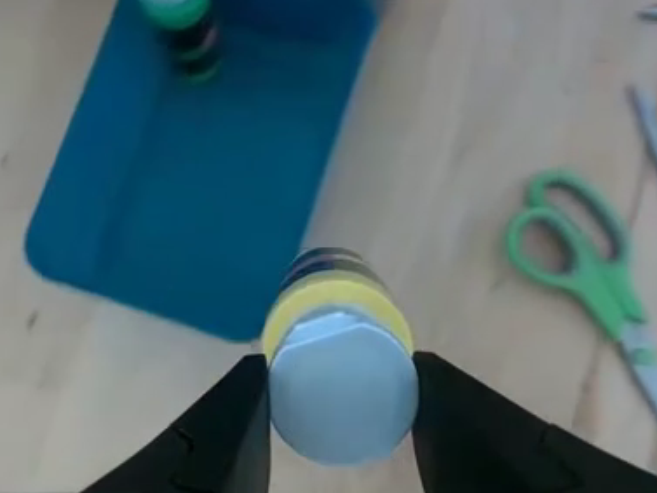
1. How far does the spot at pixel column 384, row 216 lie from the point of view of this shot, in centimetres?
It's roughly 33.7 cm from the lens.
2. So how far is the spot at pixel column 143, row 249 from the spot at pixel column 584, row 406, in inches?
Roughly 10.5 in in a straight line.
